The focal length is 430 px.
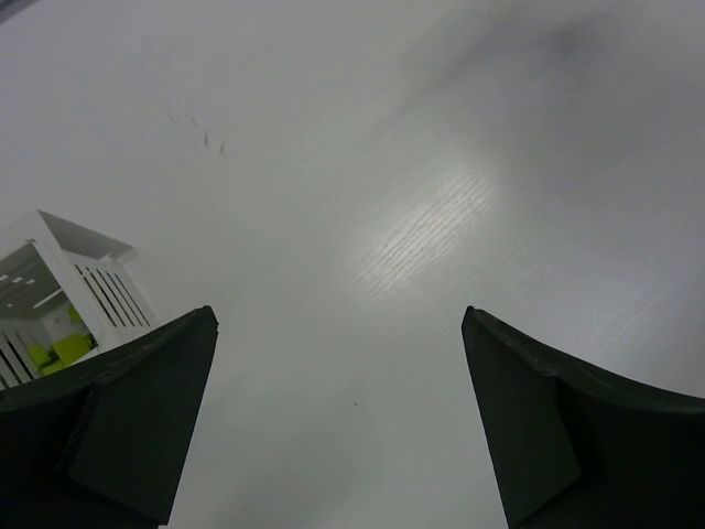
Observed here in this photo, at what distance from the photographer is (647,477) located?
58 mm

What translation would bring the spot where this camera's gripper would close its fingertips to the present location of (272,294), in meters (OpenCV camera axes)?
(-0.067, 0.008, 0.229)

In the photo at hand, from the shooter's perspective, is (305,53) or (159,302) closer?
(159,302)

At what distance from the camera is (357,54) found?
0.417 metres

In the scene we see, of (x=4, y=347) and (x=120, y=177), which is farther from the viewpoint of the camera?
(x=120, y=177)

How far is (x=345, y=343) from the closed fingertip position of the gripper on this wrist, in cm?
23.1

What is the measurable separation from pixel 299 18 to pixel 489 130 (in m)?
0.216

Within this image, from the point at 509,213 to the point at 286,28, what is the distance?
27.9 cm

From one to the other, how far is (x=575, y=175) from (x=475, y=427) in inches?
9.89

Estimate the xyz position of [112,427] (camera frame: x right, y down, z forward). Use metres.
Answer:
(-0.050, 0.033, 0.088)

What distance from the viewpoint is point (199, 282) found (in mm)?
377

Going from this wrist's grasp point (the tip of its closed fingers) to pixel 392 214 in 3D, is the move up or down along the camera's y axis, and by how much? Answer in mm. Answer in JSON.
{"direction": "up", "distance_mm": 65}

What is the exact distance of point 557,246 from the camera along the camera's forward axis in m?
0.397

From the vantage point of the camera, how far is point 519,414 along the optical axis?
10.0 centimetres

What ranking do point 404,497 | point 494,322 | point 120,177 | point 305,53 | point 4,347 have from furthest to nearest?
1. point 305,53
2. point 120,177
3. point 404,497
4. point 4,347
5. point 494,322

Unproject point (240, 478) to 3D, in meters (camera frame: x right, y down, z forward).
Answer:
(-0.096, 0.176, 0.354)

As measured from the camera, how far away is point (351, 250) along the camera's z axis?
388mm

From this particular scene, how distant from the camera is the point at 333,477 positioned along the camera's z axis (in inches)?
14.05

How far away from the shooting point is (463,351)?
0.378m

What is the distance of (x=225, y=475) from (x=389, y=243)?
24.0 centimetres

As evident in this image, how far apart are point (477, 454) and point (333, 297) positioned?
0.182 m

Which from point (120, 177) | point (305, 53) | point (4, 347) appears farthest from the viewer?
point (305, 53)

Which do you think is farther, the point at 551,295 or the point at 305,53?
the point at 305,53

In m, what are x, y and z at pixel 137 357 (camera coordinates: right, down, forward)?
(-0.051, 0.021, 0.099)

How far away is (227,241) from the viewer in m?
0.384

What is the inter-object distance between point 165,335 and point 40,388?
0.036 meters

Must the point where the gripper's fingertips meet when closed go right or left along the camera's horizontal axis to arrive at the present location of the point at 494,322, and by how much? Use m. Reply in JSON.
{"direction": "right", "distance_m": 0.047}
